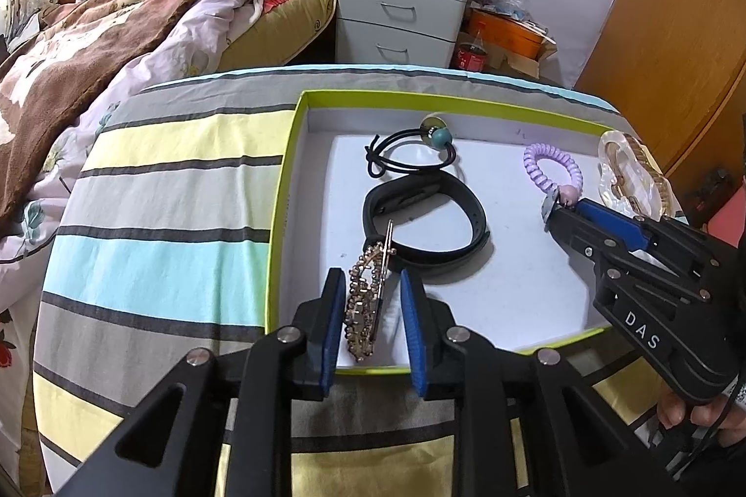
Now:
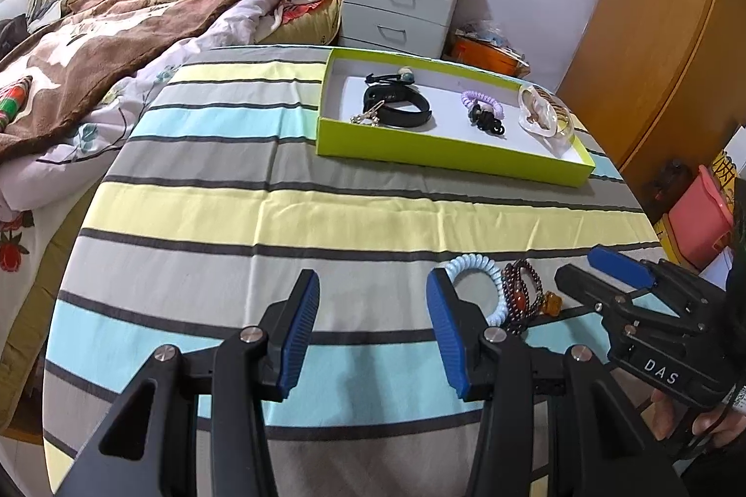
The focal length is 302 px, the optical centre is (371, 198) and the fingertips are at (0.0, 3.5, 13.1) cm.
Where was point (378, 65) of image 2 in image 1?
[386, 114]
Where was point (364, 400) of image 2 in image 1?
out of view
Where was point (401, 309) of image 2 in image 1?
out of view
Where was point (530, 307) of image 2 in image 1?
out of view
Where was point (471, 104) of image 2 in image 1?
[543, 180]
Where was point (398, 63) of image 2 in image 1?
[420, 107]
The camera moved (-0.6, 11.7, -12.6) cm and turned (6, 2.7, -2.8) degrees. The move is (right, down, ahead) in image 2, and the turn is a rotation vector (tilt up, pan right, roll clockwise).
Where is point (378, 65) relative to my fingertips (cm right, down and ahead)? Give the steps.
Match in image 1: (386, 114)
Lens distortion: too large to triangulate
Estimated depth ≈ 32.0 cm
Right of the camera ≈ 0.8 cm
Down from the camera ≈ -15.1 cm
Offset = (right, down, depth) − fingertips = (0.8, -15.1, 32.0) − (0.0, 3.5, 13.1) = (0.8, -18.6, 18.9) cm
Is that point where the fingertips would close? no
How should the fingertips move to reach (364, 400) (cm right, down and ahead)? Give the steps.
Match in image 1: out of view, so can't triangulate
Estimated depth ≈ 12.5 cm
Right of the camera ≈ -0.3 cm
Down from the camera ≈ 9.9 cm
Offset = (right, down, depth) − fingertips = (-0.3, 9.9, 12.5) − (0.0, 3.5, 13.1) = (-0.3, 6.4, -0.6) cm
Is that point where the fingertips would close? no
